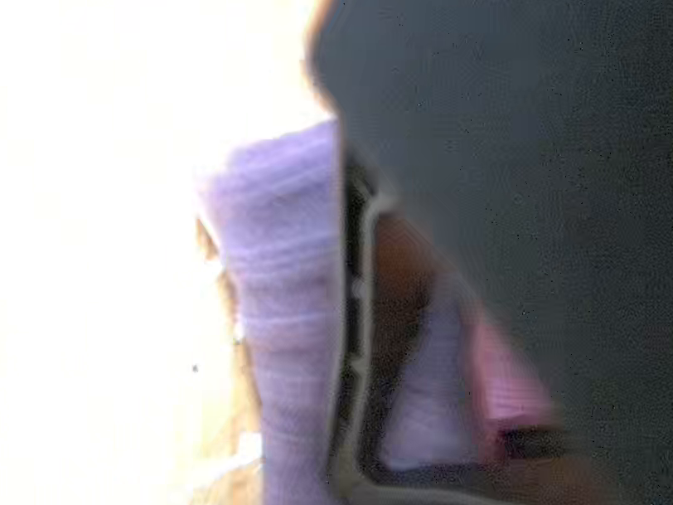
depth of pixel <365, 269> 73 millimetres.
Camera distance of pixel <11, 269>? 112 millimetres.
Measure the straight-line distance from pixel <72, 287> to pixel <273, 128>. 71 millimetres.
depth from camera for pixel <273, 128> 162 millimetres.
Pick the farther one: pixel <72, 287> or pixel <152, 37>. Pixel <152, 37>.
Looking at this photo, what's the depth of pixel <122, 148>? 135 millimetres.
